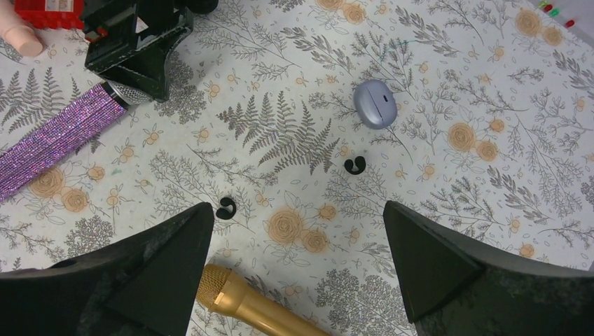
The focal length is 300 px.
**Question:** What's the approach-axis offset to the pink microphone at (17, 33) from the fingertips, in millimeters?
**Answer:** roughly 262 millimeters

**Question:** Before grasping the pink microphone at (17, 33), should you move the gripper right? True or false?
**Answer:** false

